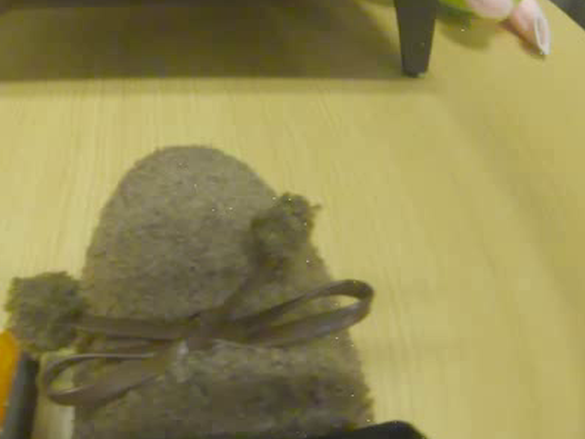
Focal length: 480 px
(1) which one is more distant the point at (9, 111) or the point at (186, 15)
A) the point at (186, 15)
B) the point at (9, 111)
Solution: A
(2) The point at (58, 118) is it farther from camera than the point at (354, 133)?
A) Yes
B) No
Solution: B
(3) is the point at (171, 55) nearer to camera compared to the point at (56, 178)
A) No
B) Yes
Solution: A
(4) Tell me the distance from the camera to the point at (239, 264).
A) 1.4 inches
B) 5.3 inches
C) 0.7 inches
D) 2.7 inches
Solution: B
(5) How long would a straight line from the point at (239, 264) to the point at (186, 15) be?
A) 5.4 inches
B) 10.4 inches
C) 2.8 inches
Solution: B
(6) Tell me how far it is between the point at (56, 178) and the point at (9, 111).
A) 4.9 inches
B) 1.4 inches
C) 9.2 inches
D) 2.6 inches
Solution: D
